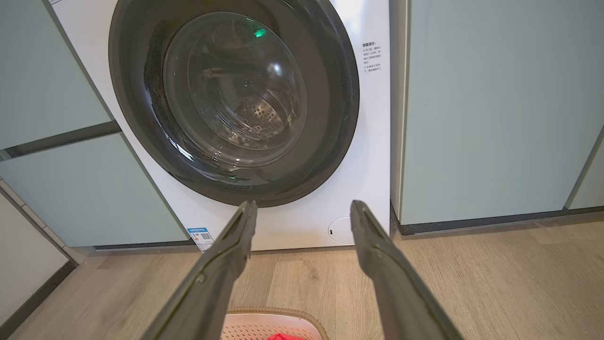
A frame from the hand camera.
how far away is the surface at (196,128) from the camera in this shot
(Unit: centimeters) It's 53.6 cm away.
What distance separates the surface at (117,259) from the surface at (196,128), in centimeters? About 74.1 cm.
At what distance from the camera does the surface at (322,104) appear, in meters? About 0.445 m from the camera.
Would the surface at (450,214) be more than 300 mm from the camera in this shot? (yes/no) Yes
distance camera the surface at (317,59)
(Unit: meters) Depth: 0.405 m.
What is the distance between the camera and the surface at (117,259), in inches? 34.8 in, roughly.
